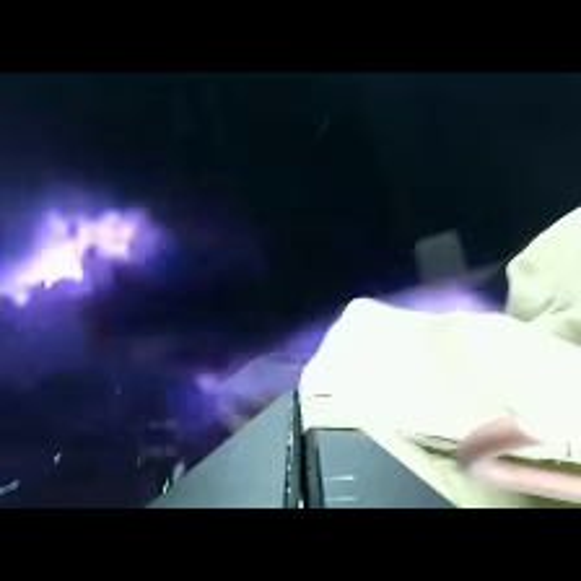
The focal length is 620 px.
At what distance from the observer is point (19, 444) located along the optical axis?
0.376 m

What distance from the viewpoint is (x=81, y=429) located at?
0.381m

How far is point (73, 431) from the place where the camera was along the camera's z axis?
1.248 feet

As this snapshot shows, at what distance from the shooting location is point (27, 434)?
14.85 inches

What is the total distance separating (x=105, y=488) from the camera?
37.8 centimetres

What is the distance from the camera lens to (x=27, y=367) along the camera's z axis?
0.382m

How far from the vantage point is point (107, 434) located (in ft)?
1.255

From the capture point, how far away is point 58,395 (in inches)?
15.04

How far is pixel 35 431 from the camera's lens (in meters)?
0.378
